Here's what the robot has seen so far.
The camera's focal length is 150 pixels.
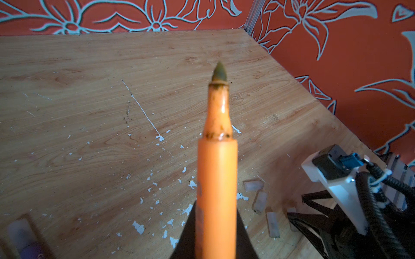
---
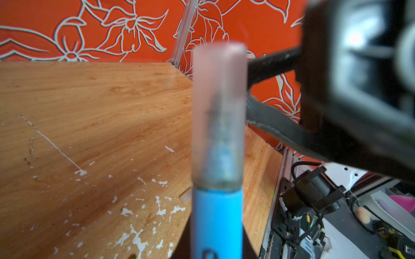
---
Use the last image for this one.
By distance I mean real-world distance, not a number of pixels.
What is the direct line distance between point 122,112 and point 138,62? Roughly 378 millimeters.
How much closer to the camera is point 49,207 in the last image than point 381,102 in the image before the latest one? 247 millimeters.
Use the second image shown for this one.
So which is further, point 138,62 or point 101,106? Point 138,62.
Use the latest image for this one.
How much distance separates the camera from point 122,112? Roughly 402 millimeters.
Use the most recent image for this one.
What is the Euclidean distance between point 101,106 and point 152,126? Roughly 136 millimeters.
